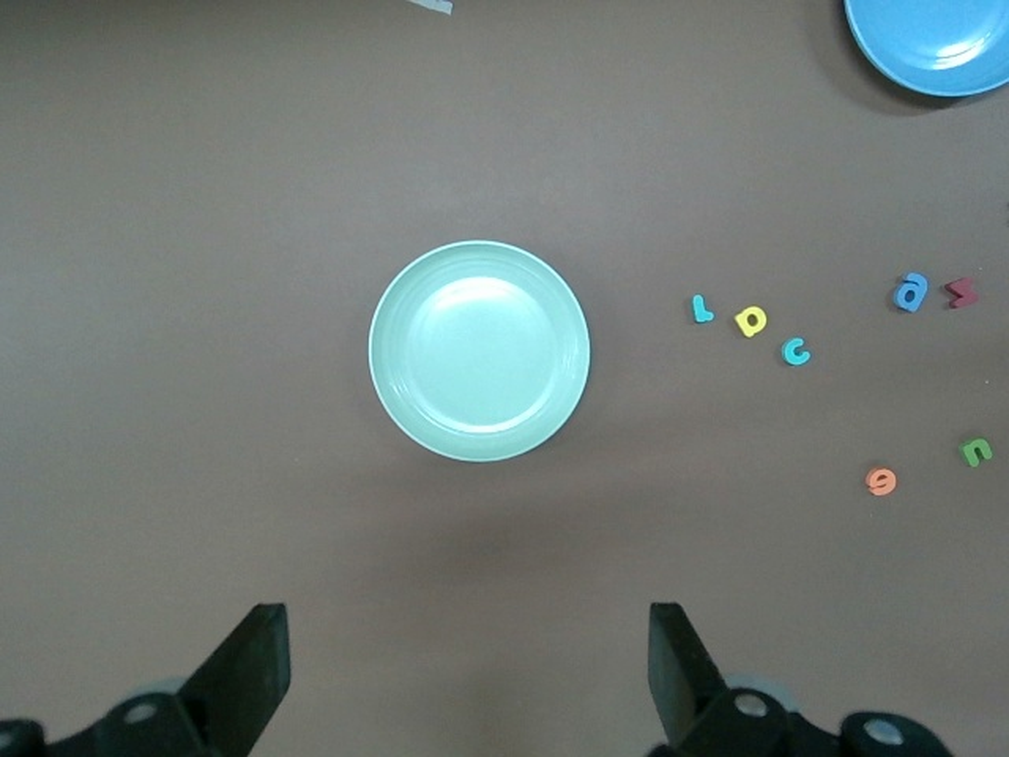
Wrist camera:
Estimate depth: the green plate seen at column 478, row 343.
56.2 centimetres

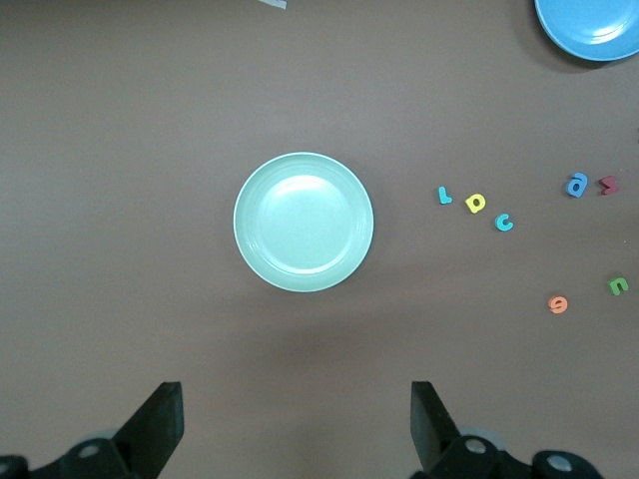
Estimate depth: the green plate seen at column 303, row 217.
56.2 centimetres

